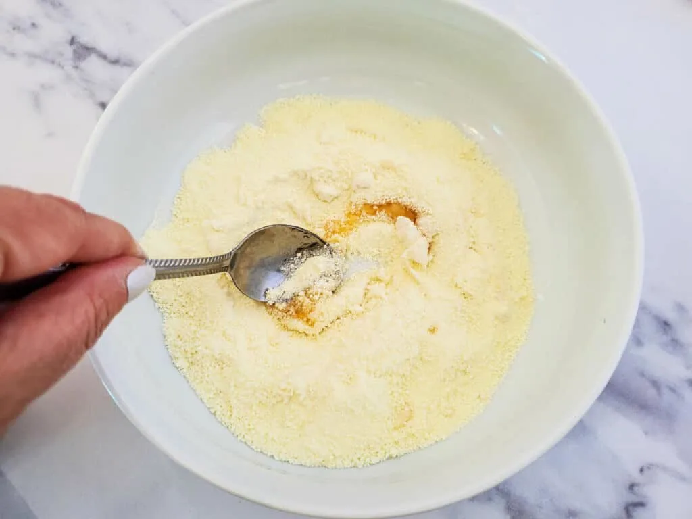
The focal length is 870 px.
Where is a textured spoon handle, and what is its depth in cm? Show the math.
Pixel: (190, 266)
Edge pixels: (147, 264), (230, 263)
Size in the image = sqrt((230 - 147)^2 + (264 - 263)^2) = 83 px
Real size ≈ 3.2 cm
Distance = focal length * real size / size in the image = 870 * 3.2 / 83 = 33.5 cm
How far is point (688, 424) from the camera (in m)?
0.375
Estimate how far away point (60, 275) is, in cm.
30.9
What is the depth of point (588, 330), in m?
0.351
